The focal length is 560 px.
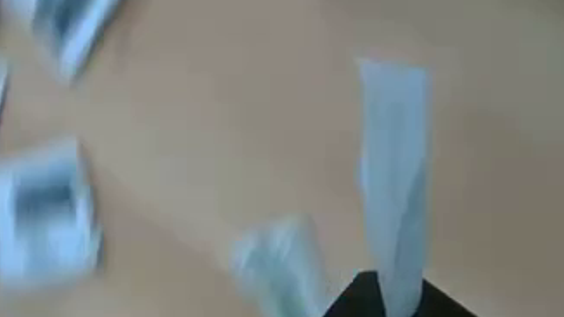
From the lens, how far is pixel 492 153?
7.19 inches

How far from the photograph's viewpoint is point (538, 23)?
0.17 metres

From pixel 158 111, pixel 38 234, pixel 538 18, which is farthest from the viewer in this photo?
pixel 38 234

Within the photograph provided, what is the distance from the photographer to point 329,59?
20.4 cm

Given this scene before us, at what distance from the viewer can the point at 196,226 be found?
229 millimetres

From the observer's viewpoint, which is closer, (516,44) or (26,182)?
(516,44)

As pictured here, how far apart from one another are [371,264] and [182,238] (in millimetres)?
80

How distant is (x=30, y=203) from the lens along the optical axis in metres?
0.26

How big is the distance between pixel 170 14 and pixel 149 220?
0.275 ft

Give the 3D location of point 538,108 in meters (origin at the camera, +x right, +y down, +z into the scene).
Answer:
(0.083, -0.016, 0.176)

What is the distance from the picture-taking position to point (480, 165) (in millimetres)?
184

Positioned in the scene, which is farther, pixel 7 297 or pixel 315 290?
pixel 7 297

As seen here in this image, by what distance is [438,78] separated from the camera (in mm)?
189

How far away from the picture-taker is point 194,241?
0.755 ft

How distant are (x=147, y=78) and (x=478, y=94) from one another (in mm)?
130

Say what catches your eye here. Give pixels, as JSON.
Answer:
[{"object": "pale strip wrapper", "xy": [393, 184]}]

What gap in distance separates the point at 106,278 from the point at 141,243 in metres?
0.03

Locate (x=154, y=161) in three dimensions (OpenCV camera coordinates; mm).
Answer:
(-52, 2, 236)
